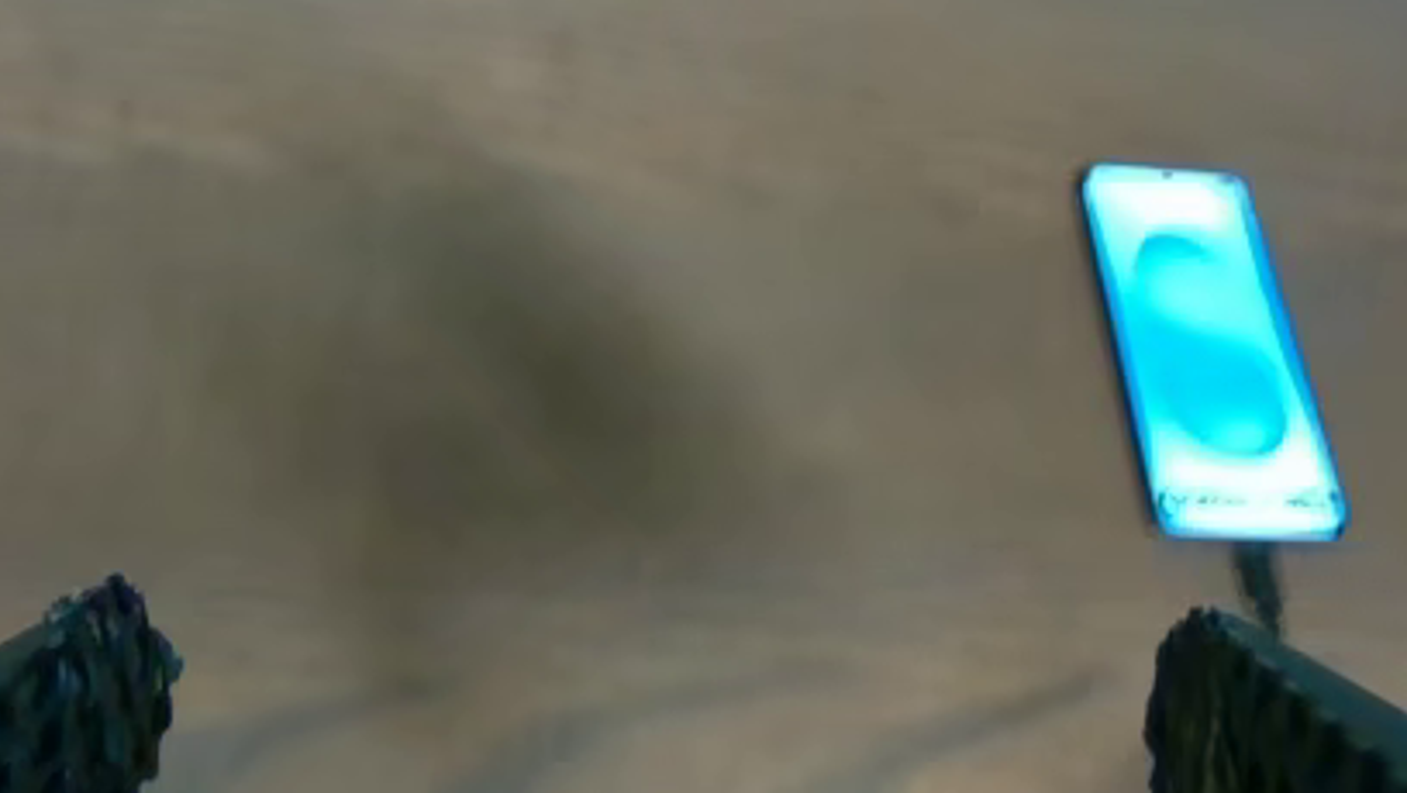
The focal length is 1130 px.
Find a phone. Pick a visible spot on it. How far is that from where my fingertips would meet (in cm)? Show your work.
Where the fingertips would meet: pixel (646, 676), depth ≈ 9.5 cm
Phone: pixel (1219, 398), depth ≈ 42.5 cm
Ahead = object depth − fingertip depth = 42.5 − 9.5 = 33.0 cm
Right of the fingertips ≈ 21.5 cm
Down from the fingertips ≈ 1.1 cm
Straight-line distance = √(ahead² + right² + down²) = √(33.0² + 21.5² + 1.1²) = 39.4 cm
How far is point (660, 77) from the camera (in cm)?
46.2
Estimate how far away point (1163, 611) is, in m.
0.384
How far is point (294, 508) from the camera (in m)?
0.352
